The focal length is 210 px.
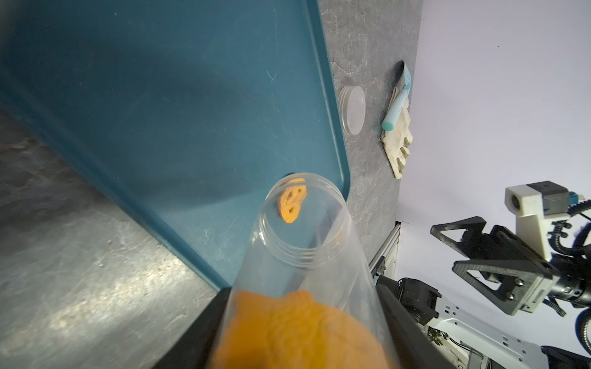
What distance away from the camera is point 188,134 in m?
0.131

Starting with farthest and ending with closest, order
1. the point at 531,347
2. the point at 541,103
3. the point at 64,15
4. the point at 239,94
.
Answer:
1. the point at 541,103
2. the point at 531,347
3. the point at 239,94
4. the point at 64,15

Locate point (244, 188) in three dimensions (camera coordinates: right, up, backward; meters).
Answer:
(-0.044, -0.005, -0.171)

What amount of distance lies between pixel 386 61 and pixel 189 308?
0.473 m

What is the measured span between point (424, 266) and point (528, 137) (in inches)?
19.56

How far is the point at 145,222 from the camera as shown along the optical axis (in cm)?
10.9

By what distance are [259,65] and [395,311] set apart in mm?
172

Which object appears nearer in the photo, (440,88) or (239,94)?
(239,94)

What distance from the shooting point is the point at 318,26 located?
0.203m

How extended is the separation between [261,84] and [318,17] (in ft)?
0.303

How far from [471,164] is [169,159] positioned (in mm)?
788

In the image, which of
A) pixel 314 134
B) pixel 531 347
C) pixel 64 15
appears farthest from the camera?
pixel 531 347

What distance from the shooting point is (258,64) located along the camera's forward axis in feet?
0.539

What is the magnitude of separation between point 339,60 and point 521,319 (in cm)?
96.4

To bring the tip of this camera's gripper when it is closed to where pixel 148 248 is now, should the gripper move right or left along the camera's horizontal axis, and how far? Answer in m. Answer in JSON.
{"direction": "left", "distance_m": 0.091}

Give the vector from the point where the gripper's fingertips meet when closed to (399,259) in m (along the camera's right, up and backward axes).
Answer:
(0.412, -0.245, -0.747)

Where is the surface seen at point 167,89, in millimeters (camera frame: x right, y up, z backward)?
(-74, 50, -118)

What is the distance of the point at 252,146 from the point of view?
0.564ft

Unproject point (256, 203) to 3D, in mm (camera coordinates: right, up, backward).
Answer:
(-36, -18, -184)

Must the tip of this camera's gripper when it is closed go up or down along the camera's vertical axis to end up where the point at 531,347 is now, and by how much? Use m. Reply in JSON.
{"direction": "down", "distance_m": 0.249}

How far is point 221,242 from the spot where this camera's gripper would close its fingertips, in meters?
0.090

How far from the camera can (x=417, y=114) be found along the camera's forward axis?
2.192 feet

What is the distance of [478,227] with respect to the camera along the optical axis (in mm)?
310

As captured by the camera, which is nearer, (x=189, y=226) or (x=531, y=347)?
(x=189, y=226)

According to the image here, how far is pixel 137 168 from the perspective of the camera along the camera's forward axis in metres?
0.112

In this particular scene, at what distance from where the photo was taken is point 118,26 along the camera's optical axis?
0.098m
